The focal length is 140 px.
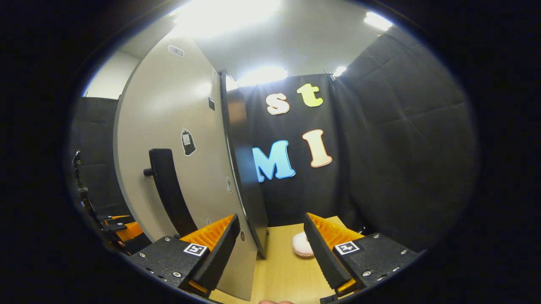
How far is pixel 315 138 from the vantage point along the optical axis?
934 mm

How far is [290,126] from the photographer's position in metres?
0.990

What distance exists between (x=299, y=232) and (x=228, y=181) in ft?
1.910

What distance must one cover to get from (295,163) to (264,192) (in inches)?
12.33

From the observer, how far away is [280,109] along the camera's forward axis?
3.406 ft

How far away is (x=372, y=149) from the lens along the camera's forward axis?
2.185 feet

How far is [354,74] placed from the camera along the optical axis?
0.665m

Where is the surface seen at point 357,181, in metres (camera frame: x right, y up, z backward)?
(0.597, -0.205, -0.779)

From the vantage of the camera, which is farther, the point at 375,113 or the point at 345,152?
the point at 345,152

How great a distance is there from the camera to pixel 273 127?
1005mm

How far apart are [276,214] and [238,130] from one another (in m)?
0.717

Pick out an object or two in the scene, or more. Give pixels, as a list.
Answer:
- dark handle [169,194]
- open cabinet door [169,139]

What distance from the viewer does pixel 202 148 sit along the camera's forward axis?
252mm

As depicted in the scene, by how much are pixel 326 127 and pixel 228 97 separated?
77.5 cm

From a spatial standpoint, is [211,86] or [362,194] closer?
[211,86]

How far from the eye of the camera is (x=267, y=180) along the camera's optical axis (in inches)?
36.33

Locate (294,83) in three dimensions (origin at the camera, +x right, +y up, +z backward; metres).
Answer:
(0.215, 0.756, -1.085)

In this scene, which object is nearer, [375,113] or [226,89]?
[226,89]
